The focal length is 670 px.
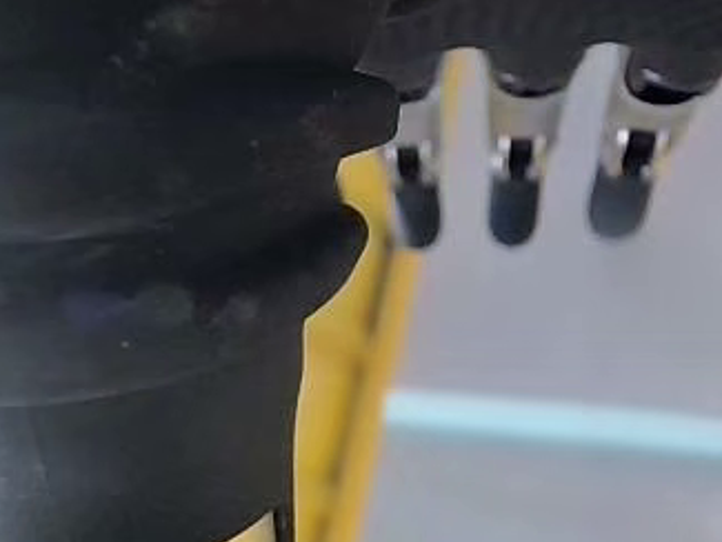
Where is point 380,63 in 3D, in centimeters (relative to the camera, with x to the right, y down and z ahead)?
(0.4, -3.2, 10.5)

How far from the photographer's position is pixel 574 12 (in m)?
0.087

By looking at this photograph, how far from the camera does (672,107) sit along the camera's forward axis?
0.403ft

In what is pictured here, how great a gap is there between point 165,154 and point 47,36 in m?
0.011

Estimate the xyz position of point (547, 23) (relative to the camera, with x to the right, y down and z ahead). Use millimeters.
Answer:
(25, -33, 90)

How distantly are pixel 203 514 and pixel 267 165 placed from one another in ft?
0.124

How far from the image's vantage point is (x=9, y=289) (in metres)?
0.056

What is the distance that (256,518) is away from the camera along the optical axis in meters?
0.076

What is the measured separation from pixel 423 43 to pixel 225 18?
0.165 feet

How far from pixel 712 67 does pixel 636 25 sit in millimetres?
21

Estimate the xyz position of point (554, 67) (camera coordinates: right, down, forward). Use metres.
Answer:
(0.031, -0.032, 0.105)

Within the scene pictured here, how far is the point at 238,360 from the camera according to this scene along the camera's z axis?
6.4cm

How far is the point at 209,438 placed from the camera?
0.221 ft

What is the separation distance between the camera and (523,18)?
8.9cm

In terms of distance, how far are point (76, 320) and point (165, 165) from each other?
0.014 meters

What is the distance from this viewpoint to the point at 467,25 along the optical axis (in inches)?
3.68

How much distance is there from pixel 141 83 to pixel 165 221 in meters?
0.011

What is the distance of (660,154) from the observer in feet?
0.479
